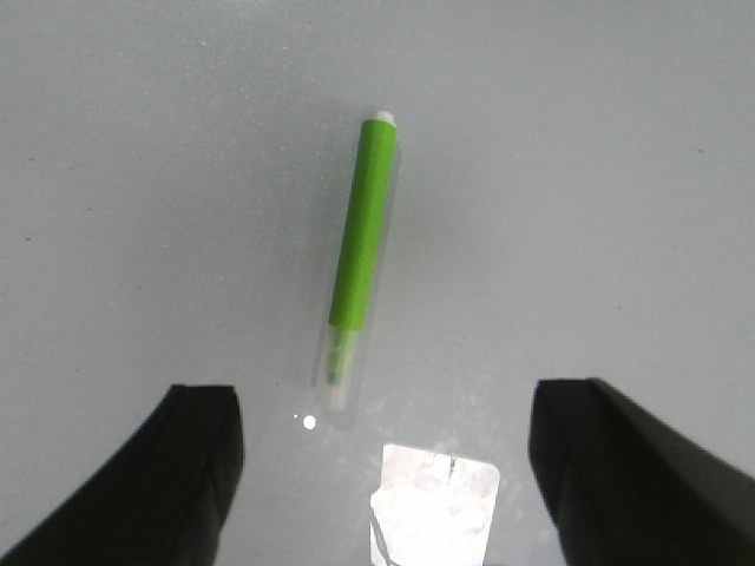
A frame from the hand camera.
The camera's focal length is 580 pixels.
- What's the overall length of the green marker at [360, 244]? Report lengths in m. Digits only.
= 0.136
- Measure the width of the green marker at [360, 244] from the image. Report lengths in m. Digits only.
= 0.015
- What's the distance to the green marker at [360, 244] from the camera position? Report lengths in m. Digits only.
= 0.251
